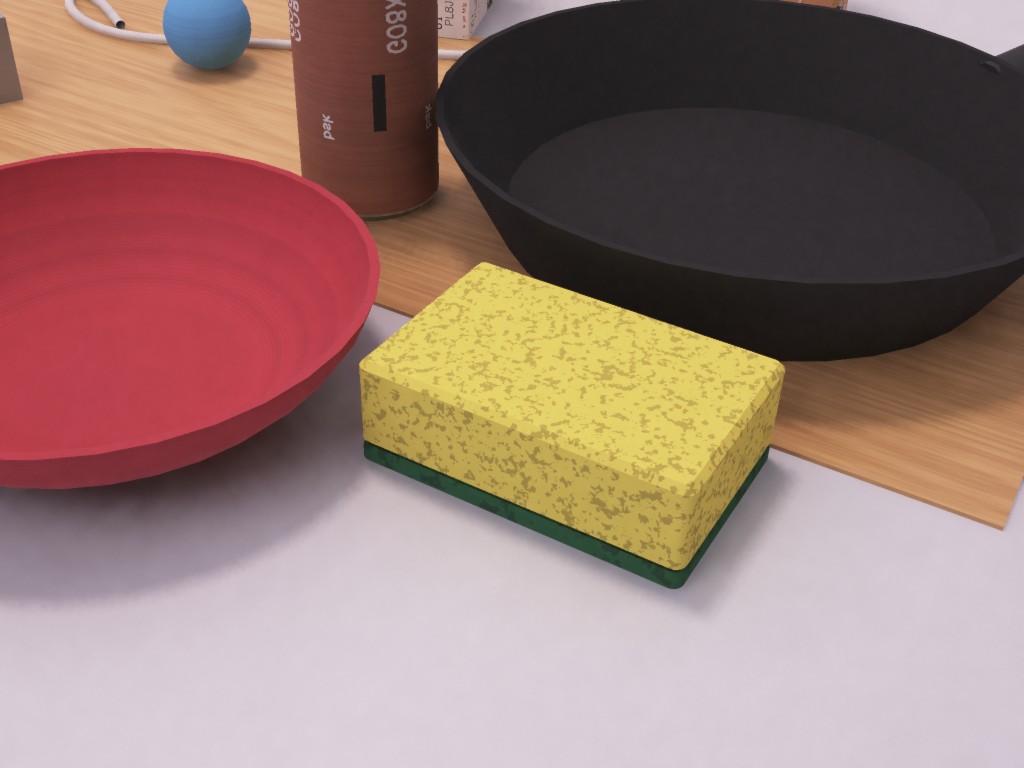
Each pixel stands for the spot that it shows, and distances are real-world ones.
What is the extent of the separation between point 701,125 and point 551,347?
0.227 metres

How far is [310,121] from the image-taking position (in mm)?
451

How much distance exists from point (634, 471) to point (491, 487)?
0.047 meters

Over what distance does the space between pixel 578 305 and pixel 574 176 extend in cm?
14.4

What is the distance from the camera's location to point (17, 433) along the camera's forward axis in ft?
1.183

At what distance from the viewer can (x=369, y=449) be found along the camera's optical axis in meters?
0.358

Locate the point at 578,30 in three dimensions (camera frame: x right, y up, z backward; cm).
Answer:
(2.9, 15.2, -53.3)

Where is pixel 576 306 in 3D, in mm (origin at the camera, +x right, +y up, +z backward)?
(19, 23, -366)

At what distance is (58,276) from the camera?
42.0cm

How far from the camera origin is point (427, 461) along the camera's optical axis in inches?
13.66

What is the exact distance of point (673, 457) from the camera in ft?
1.023

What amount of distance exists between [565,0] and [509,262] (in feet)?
0.917

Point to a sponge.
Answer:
[573,418]

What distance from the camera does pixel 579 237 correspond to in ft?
1.240

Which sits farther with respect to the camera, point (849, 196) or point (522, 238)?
point (849, 196)

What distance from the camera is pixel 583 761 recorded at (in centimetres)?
28.0

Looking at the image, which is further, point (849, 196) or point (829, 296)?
point (849, 196)

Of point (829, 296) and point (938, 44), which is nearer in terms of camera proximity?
point (829, 296)
